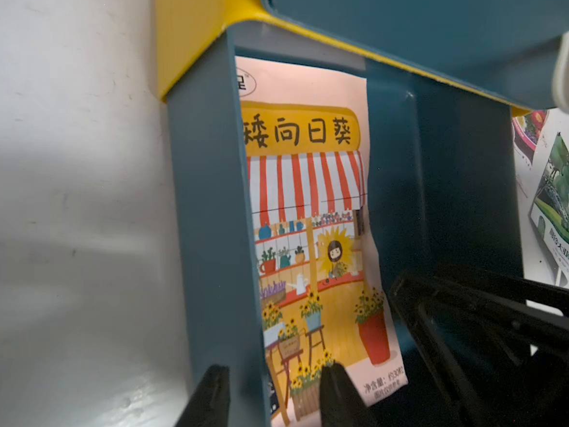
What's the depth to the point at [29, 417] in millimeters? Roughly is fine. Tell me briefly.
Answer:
109 millimeters.
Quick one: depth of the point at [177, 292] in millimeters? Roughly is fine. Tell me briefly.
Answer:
138 millimeters, roughly.
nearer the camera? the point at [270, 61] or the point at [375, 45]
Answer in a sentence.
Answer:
It looks like the point at [375, 45] is nearer.
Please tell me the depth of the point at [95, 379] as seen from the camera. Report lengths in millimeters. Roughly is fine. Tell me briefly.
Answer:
About 120 millimeters from the camera.
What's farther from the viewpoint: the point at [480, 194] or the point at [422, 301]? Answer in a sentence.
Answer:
The point at [480, 194] is deeper.
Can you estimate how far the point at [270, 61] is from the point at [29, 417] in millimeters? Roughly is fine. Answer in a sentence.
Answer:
It's about 155 millimeters.
